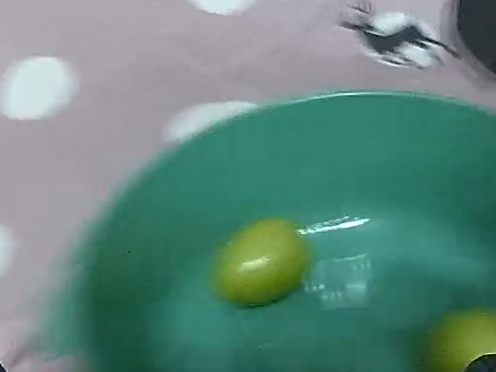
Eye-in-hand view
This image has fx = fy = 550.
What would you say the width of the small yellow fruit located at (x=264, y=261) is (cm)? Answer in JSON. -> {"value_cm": 4.9}
